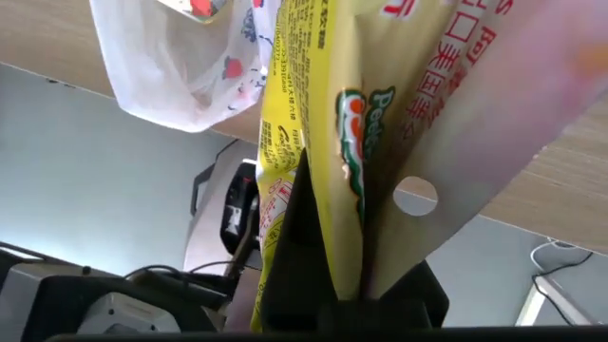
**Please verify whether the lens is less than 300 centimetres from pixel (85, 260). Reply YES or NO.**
YES

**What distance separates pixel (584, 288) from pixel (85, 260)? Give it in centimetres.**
They're about 205 centimetres apart.

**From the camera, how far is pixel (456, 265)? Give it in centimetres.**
It's roughly 124 centimetres from the lens.

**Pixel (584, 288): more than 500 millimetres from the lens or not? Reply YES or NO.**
YES

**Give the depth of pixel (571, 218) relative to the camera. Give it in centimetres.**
I'd estimate 35 centimetres.

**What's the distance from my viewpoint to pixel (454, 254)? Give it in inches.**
That's 49 inches.

